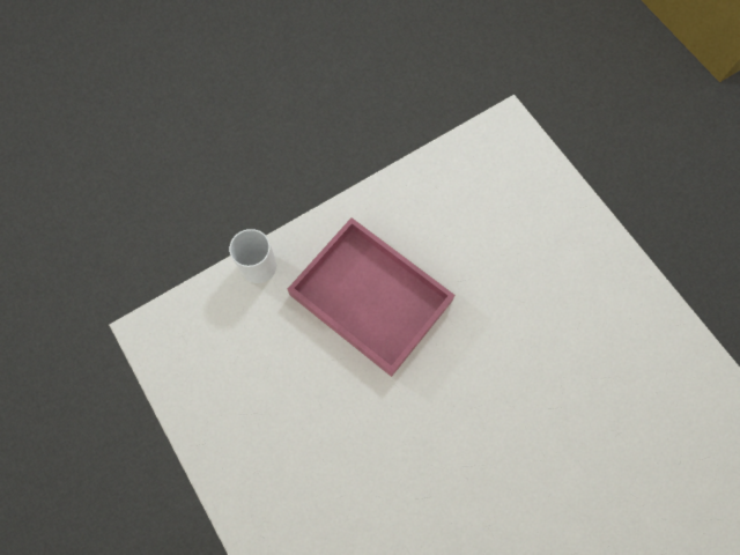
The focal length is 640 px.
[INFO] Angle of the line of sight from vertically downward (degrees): 19°
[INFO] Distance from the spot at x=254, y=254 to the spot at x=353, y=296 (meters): 0.17m
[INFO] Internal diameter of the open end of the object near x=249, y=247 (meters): 0.05m
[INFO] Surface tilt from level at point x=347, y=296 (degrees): 0°
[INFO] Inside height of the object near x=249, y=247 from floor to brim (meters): 0.08m
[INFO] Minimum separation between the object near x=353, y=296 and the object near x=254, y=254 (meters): 0.04m
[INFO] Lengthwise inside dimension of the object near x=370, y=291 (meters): 0.18m
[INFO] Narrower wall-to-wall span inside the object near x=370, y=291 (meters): 0.13m
